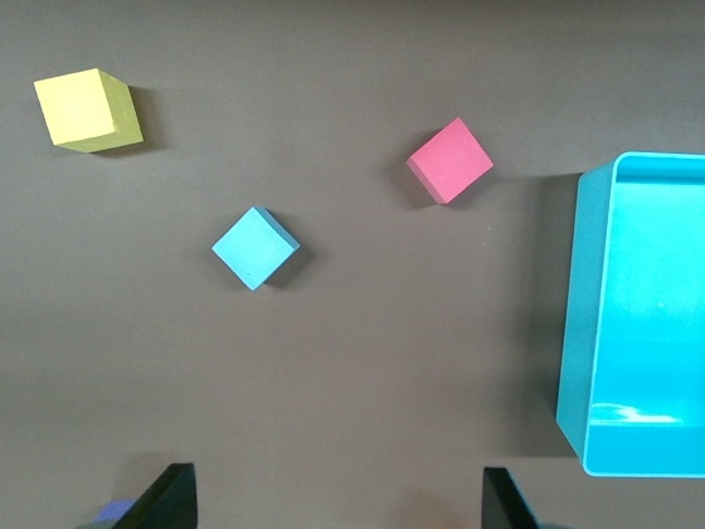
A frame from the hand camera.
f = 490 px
If you stuck a marker halfway between the pink-red cube at 452,160 and the blue block at 256,244, which side of the marker would the blue block at 256,244 be on, left or right? -> left
Trading the positions of the blue block at 256,244 and the pink-red cube at 452,160, which of them, the pink-red cube at 452,160 or the blue block at 256,244, moves to the right? -> the blue block
